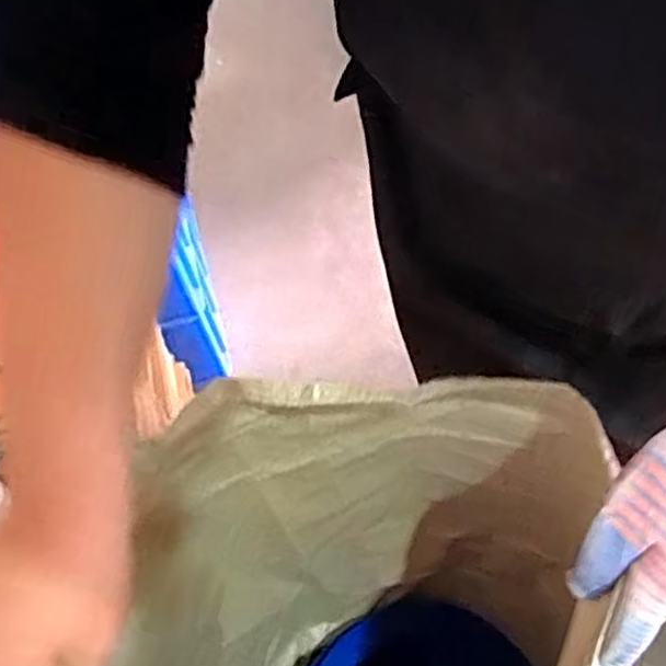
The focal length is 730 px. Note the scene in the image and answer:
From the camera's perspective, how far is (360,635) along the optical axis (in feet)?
2.202

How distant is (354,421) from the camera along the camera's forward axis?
480mm

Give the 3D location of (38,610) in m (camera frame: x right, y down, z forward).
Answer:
(-0.127, 0.126, 0.339)

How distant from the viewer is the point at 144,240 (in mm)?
386

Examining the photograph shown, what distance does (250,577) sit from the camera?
598mm

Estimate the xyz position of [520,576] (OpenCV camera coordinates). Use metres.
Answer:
(0.165, 0.216, 0.606)

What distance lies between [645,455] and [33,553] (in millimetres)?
284

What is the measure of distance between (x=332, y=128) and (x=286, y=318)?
51.3 centimetres

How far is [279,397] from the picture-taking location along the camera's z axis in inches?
17.37

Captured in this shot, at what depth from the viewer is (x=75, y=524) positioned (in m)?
0.355

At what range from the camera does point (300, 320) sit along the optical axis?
4.799 feet

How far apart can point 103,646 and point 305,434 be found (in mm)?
187

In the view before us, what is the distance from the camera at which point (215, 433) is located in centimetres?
47.1

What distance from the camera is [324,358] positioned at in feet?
4.662

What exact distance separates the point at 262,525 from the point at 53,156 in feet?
0.958

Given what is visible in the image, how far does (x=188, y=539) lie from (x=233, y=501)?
0.045m

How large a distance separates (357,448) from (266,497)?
8.0 cm

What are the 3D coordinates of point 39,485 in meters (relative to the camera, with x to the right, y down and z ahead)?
(-0.128, 0.073, 0.356)
